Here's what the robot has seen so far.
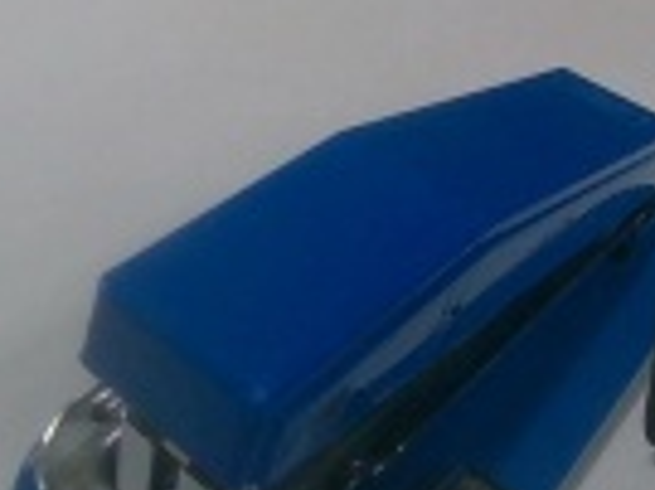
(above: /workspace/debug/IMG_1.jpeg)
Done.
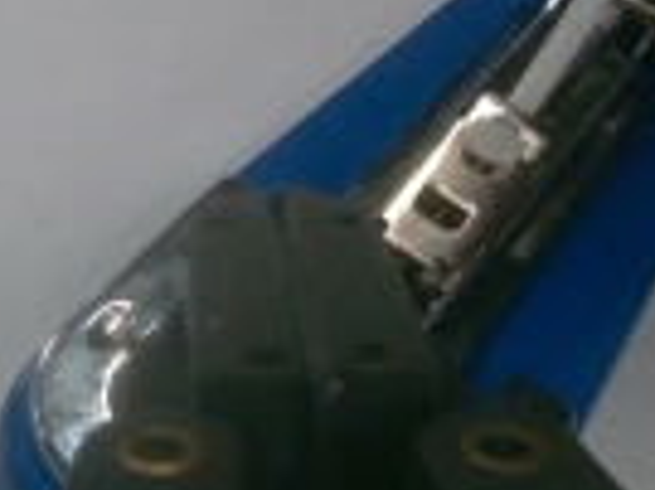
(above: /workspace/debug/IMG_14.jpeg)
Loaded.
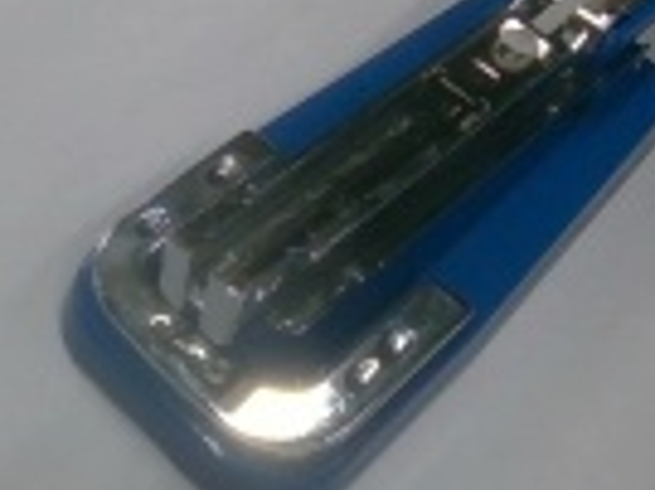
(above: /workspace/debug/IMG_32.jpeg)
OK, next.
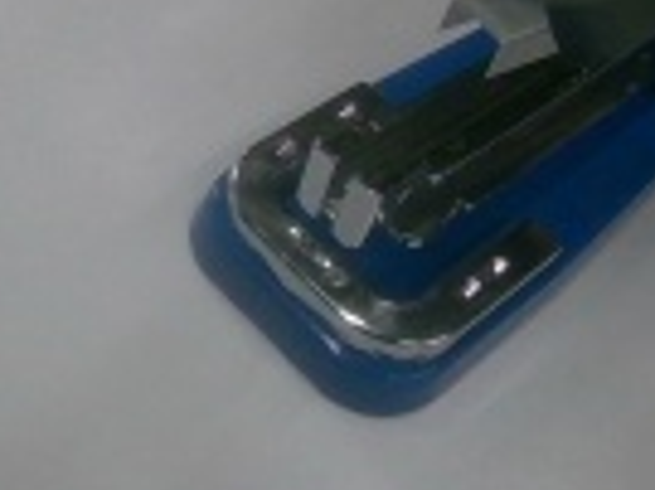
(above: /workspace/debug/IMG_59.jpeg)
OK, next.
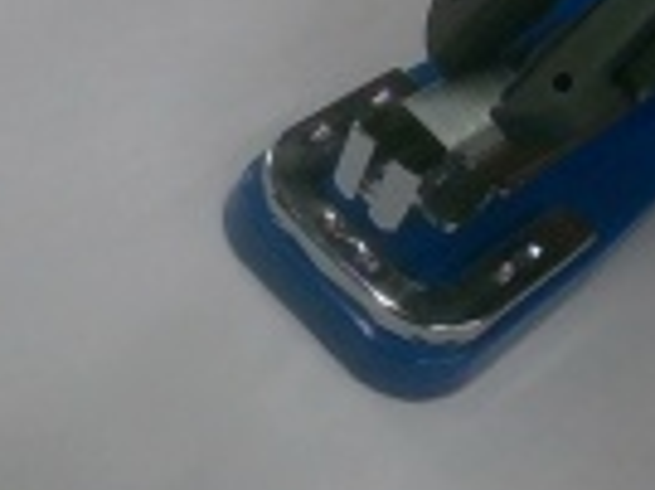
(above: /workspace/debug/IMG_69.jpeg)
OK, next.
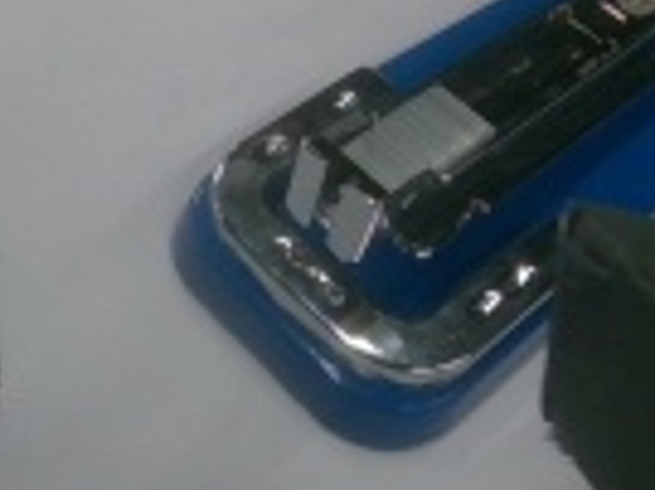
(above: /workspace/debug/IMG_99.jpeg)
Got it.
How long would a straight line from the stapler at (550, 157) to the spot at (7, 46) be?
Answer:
10.7 cm
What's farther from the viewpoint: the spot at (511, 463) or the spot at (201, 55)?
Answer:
the spot at (201, 55)
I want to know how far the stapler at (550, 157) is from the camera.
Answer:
18.3 cm
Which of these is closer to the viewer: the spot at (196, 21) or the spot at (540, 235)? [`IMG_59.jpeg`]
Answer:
the spot at (540, 235)
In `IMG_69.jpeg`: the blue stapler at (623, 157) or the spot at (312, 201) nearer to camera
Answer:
the spot at (312, 201)
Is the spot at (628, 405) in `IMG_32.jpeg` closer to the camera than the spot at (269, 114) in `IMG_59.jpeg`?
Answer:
yes
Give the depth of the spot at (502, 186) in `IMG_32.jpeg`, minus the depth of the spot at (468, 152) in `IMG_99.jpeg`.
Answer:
3.6 cm
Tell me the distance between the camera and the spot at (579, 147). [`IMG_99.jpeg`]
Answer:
19.2 cm
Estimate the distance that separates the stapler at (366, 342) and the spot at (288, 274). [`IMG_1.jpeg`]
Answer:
1.1 cm
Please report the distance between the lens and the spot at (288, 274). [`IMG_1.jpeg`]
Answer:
11.4 cm
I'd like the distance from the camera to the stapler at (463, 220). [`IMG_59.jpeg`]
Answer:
19.9 cm
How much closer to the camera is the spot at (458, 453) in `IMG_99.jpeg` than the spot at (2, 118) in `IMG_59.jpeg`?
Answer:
4.2 cm
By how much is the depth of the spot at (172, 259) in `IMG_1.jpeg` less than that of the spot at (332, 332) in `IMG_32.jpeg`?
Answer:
6.0 cm
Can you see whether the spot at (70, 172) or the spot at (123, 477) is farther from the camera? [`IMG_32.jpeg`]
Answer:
the spot at (70, 172)
